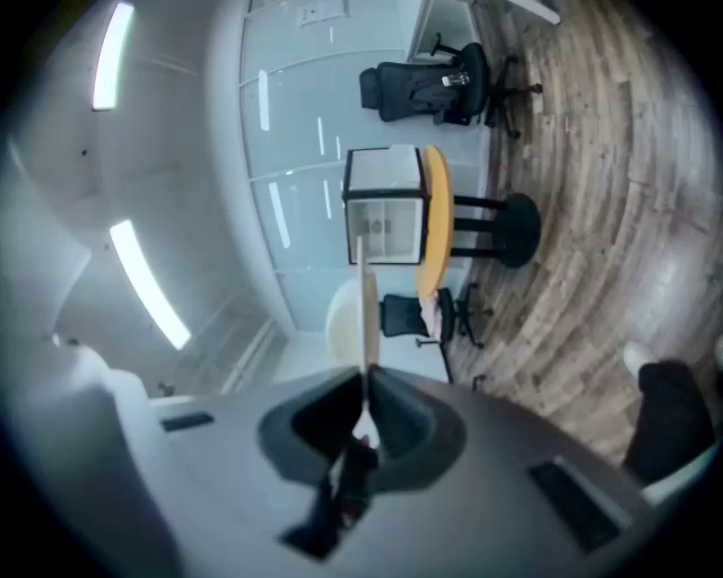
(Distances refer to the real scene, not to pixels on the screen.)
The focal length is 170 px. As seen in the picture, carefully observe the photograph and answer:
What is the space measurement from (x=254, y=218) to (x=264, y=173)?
20.09 inches

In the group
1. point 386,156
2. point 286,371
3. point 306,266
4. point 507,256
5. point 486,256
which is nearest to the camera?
point 386,156

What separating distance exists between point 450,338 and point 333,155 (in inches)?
74.00

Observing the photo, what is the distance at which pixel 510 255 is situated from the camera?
3.314 feet

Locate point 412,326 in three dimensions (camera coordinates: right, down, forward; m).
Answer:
(0.537, 0.447, 1.802)

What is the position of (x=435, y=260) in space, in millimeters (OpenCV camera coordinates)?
(351, -128, 794)

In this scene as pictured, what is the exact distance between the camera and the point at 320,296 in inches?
84.37

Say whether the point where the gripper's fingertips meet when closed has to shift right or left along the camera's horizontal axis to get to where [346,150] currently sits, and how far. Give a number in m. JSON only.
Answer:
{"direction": "left", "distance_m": 0.143}

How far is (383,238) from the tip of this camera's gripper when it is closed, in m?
1.113

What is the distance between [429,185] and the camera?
78.4cm

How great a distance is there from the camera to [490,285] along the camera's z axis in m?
1.296

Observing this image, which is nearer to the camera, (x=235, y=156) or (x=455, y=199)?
(x=455, y=199)

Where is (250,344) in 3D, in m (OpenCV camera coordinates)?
(-1.597, 0.827, 2.065)

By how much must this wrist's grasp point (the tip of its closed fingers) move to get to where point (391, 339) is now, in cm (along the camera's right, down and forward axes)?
(41.0, 72.7, 231.1)

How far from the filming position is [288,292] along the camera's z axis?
218.0 centimetres

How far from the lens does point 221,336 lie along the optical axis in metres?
1.935

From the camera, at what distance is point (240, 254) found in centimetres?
192.6

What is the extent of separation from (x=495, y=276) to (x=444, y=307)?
0.519 meters

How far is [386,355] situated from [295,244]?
1835 millimetres

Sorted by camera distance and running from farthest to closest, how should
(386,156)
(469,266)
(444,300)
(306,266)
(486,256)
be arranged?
1. (306,266)
2. (469,266)
3. (444,300)
4. (486,256)
5. (386,156)

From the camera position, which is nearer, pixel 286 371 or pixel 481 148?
pixel 481 148

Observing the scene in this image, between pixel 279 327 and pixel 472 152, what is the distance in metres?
3.341

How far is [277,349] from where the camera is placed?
8.162ft

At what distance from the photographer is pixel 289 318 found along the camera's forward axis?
2439 mm

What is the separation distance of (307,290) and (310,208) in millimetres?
1021

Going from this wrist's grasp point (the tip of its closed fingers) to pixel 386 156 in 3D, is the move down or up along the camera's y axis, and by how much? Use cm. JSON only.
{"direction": "up", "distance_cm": 80.4}

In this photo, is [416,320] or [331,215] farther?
[416,320]
